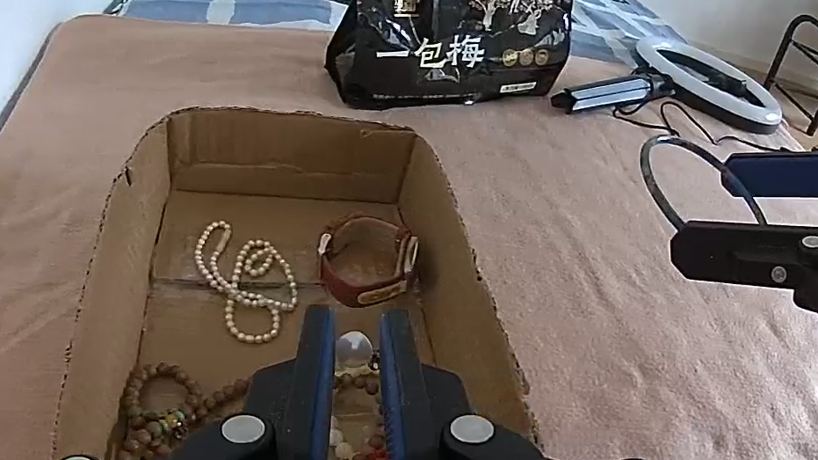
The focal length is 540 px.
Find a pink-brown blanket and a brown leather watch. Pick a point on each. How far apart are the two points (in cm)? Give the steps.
Pink-brown blanket: at (614, 316), depth ≈ 31.5 cm
Brown leather watch: at (369, 255), depth ≈ 32.5 cm
Difference across the image ≈ 16.5 cm
Depth difference = 32.5 − 31.5 = 1.0 cm
Straight-line distance = √(difference across the image² + depth difference²) = √(16.5² + 1.0²) = 16.5 cm
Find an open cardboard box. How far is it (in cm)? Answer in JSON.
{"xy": [459, 238], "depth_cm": 27.1}
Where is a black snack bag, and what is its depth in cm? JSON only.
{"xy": [452, 36], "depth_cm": 46.6}
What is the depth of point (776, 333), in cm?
30.9
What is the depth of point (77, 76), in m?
0.447
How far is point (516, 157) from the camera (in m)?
0.445
